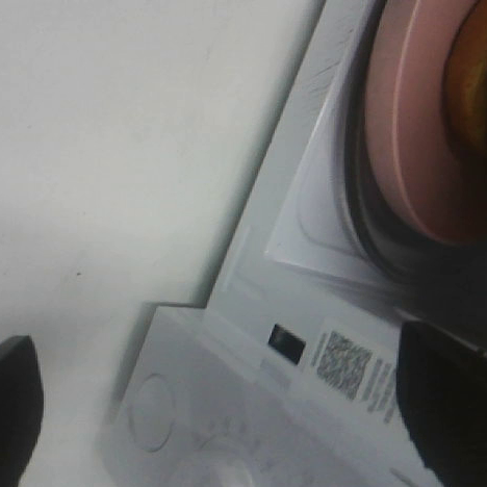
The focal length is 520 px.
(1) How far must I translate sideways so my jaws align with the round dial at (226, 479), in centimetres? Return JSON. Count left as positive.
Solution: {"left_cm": -0.7}
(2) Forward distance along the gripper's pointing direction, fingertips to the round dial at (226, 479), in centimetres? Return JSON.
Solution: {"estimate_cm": 6.0}
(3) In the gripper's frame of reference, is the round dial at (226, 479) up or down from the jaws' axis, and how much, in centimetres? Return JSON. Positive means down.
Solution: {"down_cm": 9.6}
